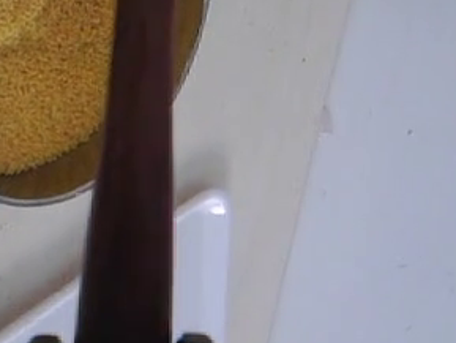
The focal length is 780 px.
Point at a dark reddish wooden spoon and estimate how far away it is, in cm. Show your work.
Pixel: (123, 313)
Opposite edges: (96, 181), (172, 185)
Apparent size = √((172 - 96)² + (185 - 181)²) = 76 px
Actual size ≈ 1.1 cm
Distance = focal length · actual size / apparent size = 780 · 1.1 / 76 = 11.3 cm
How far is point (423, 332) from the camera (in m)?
0.568
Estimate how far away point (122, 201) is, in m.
0.110
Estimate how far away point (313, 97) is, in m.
0.561
